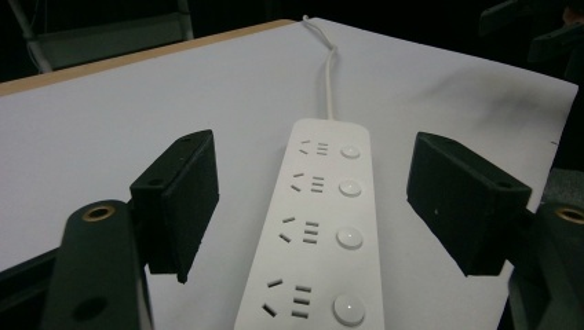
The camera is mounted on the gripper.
> how far away is the surface at x=470, y=290 from the camera in this shot
(Unit: millimetres) Just the number.
182
> For this image, determine the depth of the surface at x=292, y=32. (Unit: millimetres) Just the number.
619
> What distance is the surface at x=160, y=57 from the camera at, in millimetres? Just the number.
485
> The surface at x=412, y=131 or the surface at x=404, y=219: which one is nearer the camera?
surface at x=404, y=219
> Which is the more faraway one, the surface at x=415, y=204 or the surface at x=232, y=231?
surface at x=232, y=231
